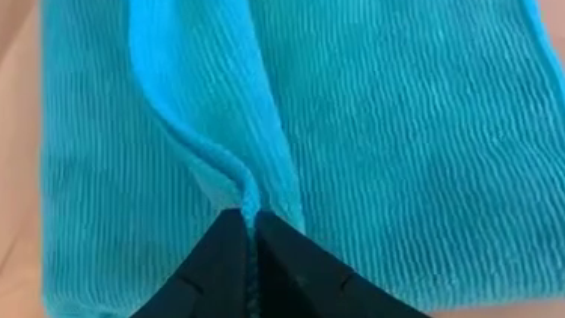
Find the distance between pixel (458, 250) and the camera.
5.5 inches
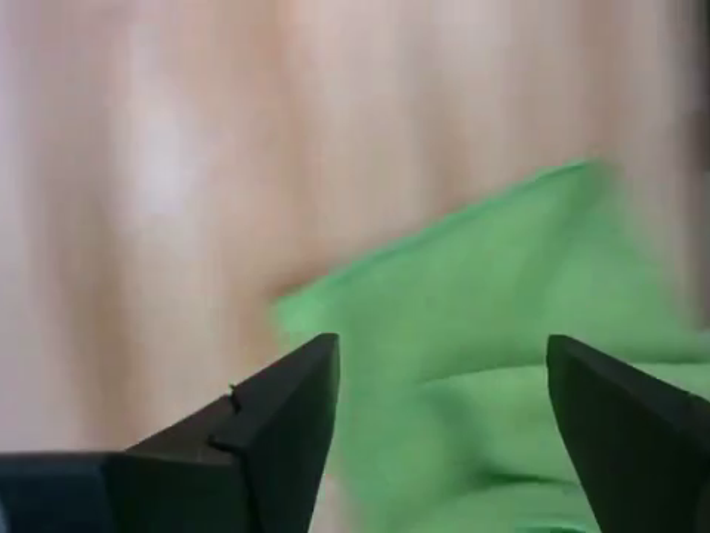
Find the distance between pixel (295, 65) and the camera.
6.5 inches
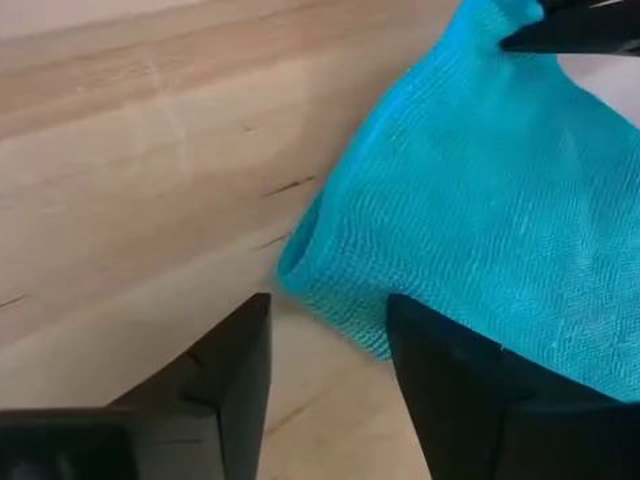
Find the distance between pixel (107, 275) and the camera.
3.8 inches
